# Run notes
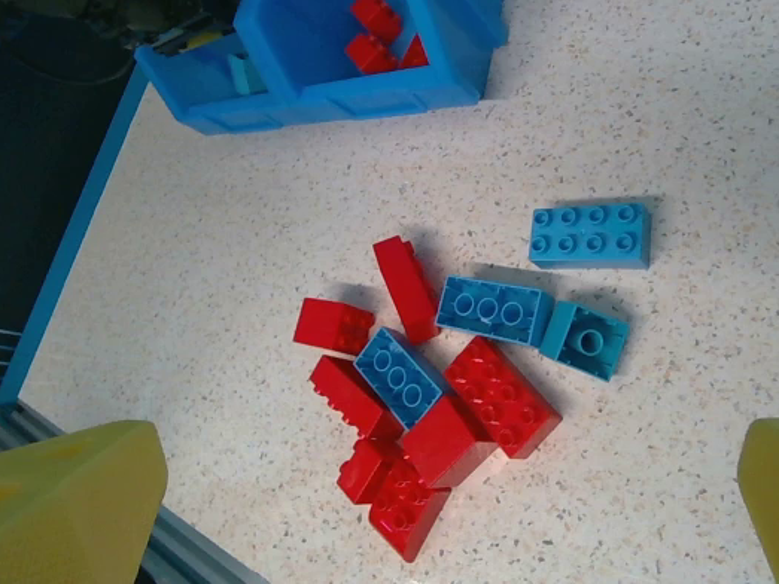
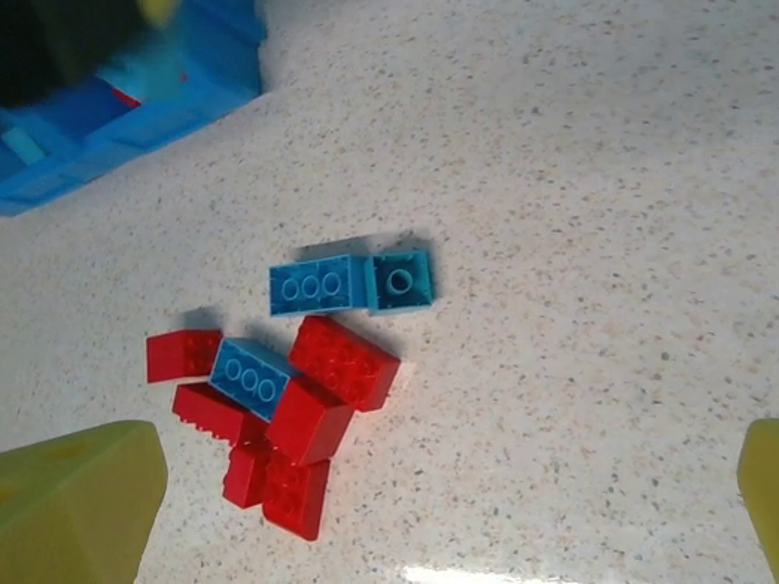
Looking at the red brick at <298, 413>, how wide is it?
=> ~0.042 meters
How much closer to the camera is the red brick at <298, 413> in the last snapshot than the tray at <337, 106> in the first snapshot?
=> 0.105 meters
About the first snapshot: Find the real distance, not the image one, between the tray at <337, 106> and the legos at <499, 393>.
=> ~0.244 meters
